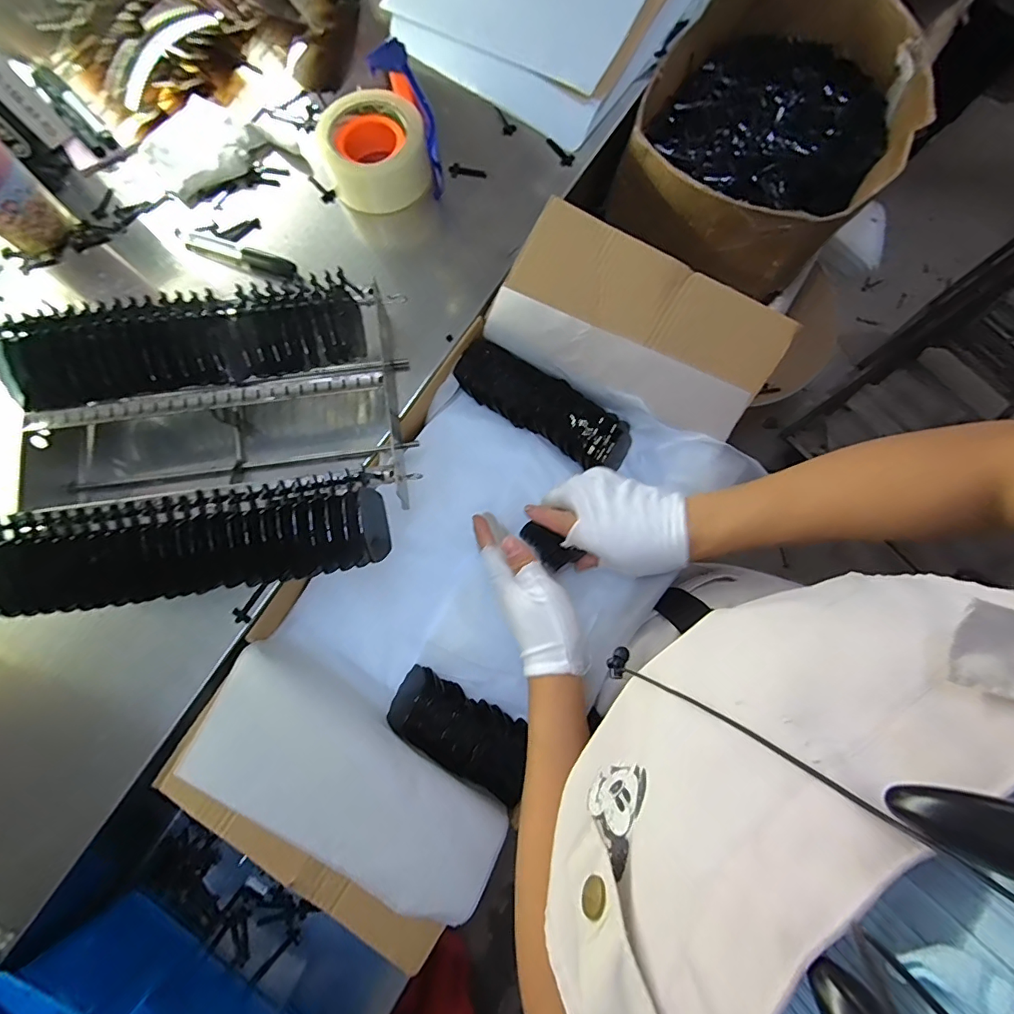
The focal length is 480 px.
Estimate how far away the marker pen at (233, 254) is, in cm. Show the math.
Edge pixels: (183, 238), (298, 278)
True size across the view ~ 12.8 cm
Size in pixels = sqrt((298 - 183)**2 + (278 - 238)**2) = 122 px
Distance from the camera = focal length * true size / size in pixels = 480 * 12.8 / 122 = 50.4 cm
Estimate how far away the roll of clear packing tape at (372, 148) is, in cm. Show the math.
Edge pixels: (373, 89), (373, 215)
True size across the view ~ 13.5 cm
Size in pixels = 215 - 89 = 126 px
Distance from the camera = focal length * true size / size in pixels = 480 * 13.5 / 126 = 51.4 cm
